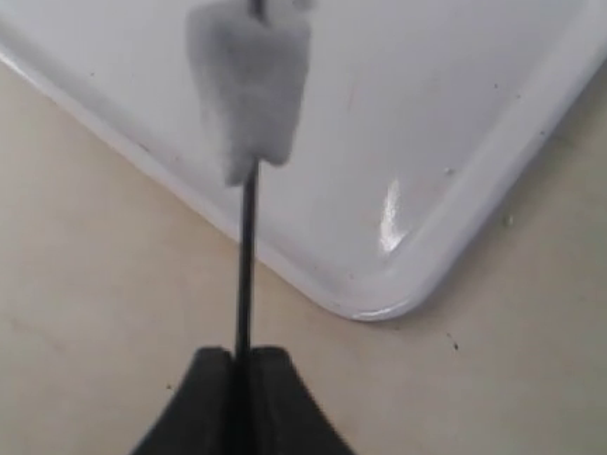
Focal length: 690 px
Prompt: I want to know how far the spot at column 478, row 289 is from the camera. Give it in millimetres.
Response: approx. 277 millimetres

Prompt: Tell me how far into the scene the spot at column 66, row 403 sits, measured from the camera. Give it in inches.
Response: approx. 10.5 inches

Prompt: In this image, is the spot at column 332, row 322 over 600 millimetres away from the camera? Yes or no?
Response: no

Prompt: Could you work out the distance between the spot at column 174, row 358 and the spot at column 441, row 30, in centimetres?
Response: approx. 17.4 centimetres

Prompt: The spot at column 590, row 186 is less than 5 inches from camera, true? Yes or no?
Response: no

